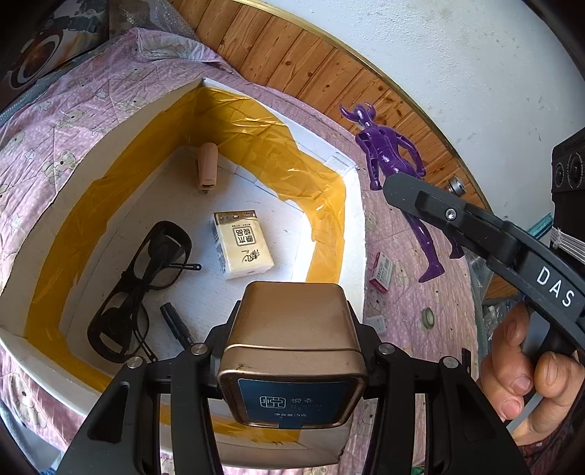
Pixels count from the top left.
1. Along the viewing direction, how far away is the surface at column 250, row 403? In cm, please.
6.3
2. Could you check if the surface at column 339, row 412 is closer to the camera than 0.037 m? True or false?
false
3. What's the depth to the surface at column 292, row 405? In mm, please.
63
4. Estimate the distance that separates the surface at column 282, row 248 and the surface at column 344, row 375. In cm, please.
24.7
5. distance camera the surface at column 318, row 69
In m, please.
0.449
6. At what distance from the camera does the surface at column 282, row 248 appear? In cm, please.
30.0
